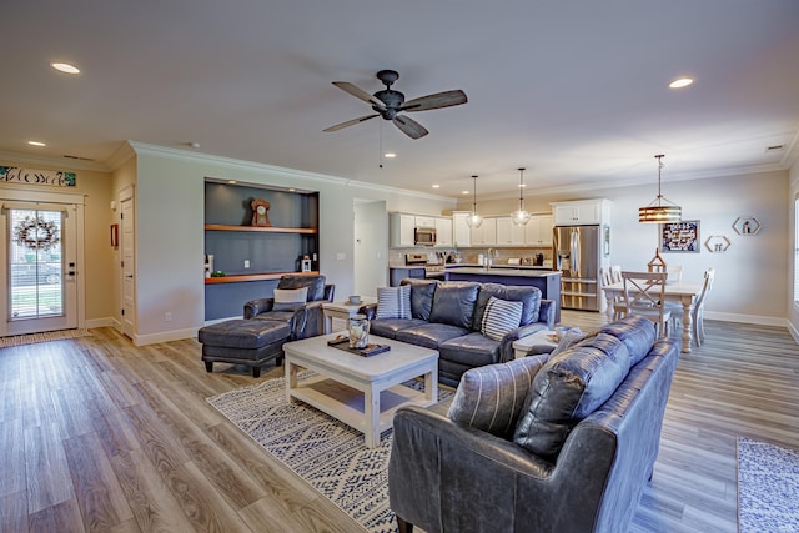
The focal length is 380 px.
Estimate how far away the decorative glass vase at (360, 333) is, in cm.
309.2
